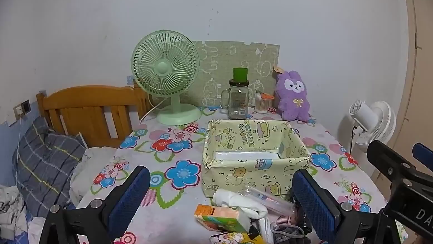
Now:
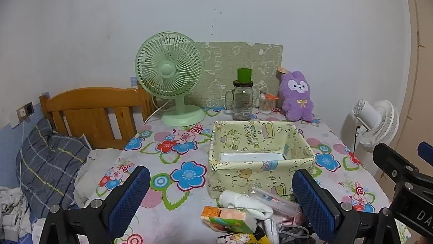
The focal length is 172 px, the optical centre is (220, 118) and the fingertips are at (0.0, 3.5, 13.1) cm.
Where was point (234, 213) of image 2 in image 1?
[227, 212]
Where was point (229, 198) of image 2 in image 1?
[223, 196]
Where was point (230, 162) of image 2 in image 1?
[224, 161]
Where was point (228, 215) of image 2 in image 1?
[221, 213]
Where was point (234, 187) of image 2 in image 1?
[228, 185]
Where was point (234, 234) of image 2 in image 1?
[228, 233]
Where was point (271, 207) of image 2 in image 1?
[266, 206]
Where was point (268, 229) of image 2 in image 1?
[263, 229]
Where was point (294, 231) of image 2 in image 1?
[288, 230]
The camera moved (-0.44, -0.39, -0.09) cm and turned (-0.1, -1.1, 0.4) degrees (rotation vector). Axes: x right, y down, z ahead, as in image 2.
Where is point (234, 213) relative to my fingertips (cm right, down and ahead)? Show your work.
In image 1: (227, 212)
Lens distortion: too large to triangulate
Depth ≈ 21.1 cm
Right of the camera ≈ 1.9 cm
Down from the camera ≈ 13.1 cm
Offset = (right, down, depth) - fingertips = (1.9, 13.1, 21.1) - (0.0, 3.5, 13.1) = (1.9, 9.6, 8.0) cm
Between the fingers? no
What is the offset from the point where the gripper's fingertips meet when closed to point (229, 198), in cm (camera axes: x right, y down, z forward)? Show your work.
In image 1: (223, 196)
Lens distortion: small
Without the rotation = (223, 196) rotated by (0.1, 1.1, -0.4) degrees = (227, 196)
Parallax in x = 227 - 229 = -2 px, too small to triangulate
Depth ≈ 24.2 cm
Right of the camera ≈ 1.4 cm
Down from the camera ≈ 12.2 cm
Offset = (right, down, depth) - fingertips = (1.4, 12.2, 24.2) - (0.0, 3.5, 13.1) = (1.4, 8.7, 11.1) cm
Between the fingers? no
